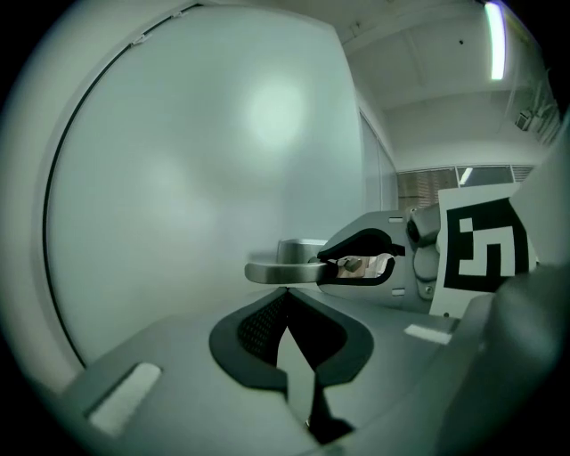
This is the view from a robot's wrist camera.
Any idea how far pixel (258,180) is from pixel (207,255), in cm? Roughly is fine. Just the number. 31
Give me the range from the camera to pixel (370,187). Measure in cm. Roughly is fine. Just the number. 110
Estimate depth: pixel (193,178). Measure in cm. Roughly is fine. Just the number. 34
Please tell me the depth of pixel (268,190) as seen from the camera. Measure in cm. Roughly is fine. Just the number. 50
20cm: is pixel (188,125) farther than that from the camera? yes
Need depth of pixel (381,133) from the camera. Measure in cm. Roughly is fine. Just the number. 152
